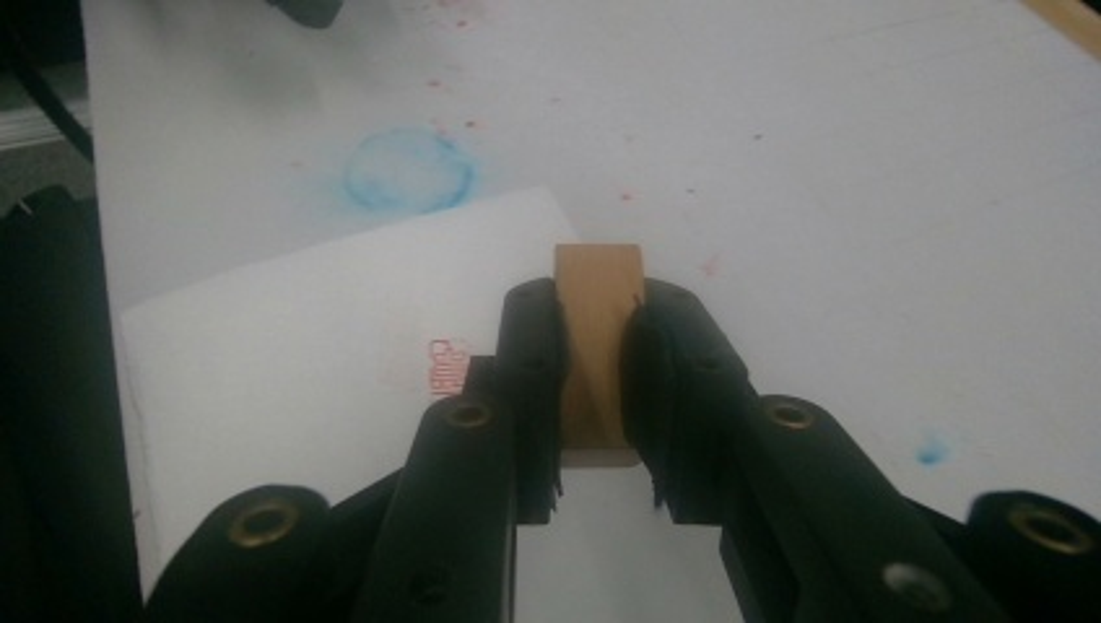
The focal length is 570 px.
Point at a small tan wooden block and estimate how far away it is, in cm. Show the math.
Location: (598, 268)
Edge pixels: (599, 245), (599, 465)
Size in pixels = 465 - 245 = 220 px
Actual size ≈ 4.0 cm
Depth = focal length · actual size / size in pixels = 570 · 4.0 / 220 = 10.4 cm
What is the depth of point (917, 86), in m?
0.288
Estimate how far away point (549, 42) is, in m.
0.269
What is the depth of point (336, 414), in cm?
16.8
